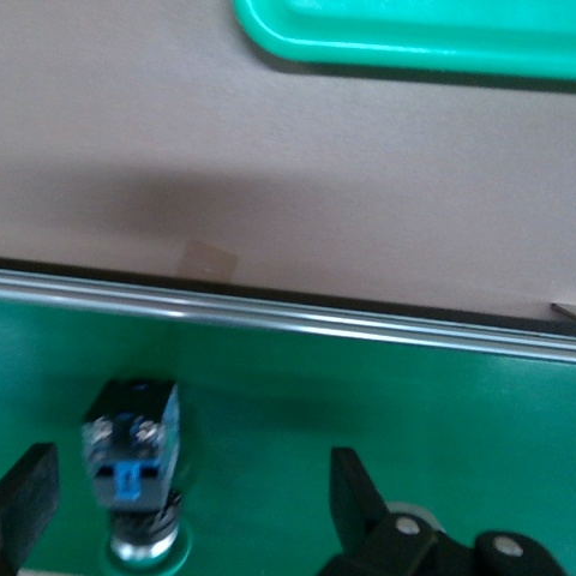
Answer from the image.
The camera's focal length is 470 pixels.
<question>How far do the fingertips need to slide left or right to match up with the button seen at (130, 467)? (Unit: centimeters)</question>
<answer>left 2.7 cm</answer>
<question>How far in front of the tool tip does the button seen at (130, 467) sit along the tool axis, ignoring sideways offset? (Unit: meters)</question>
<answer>0.012 m</answer>
